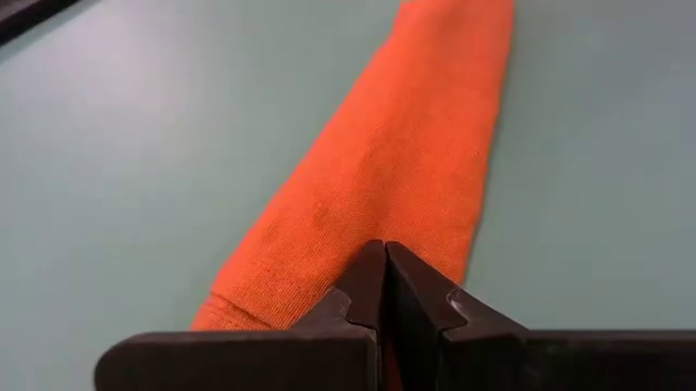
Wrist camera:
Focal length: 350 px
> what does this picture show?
a dark two-fingered gripper is at a piece of orange fabric lying on a plain grey-green surface.
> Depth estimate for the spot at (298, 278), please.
106 mm
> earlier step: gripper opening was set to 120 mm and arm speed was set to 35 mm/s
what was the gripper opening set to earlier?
120 mm
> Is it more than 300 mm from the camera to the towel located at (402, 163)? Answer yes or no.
no
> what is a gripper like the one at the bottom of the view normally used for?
it's used for grabbing and holding things.
